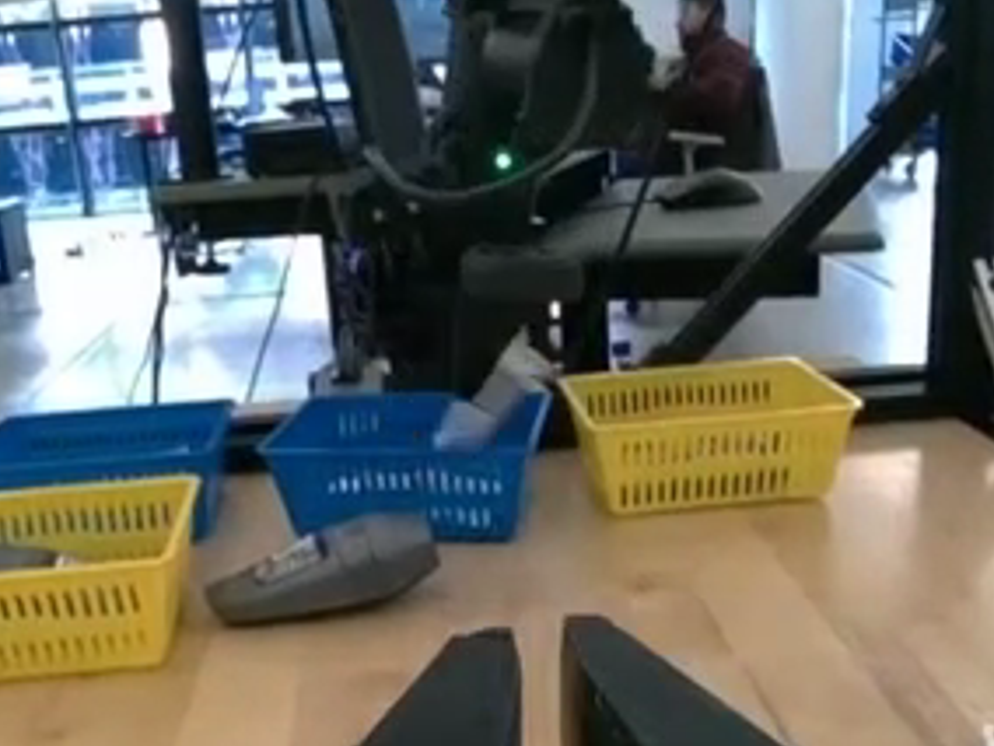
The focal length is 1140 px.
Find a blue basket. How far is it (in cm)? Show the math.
Position in the image: (355, 457)
Endpoints: (271, 467), (526, 467)
Size in pixels = 526 − 271 = 255 px
Real size ≈ 14.0 cm
Distance = focal length × real size / size in pixels = 1140 × 14.0 / 255 = 62.6 cm
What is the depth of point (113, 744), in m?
0.458
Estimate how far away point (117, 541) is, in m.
0.584
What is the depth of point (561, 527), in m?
0.632
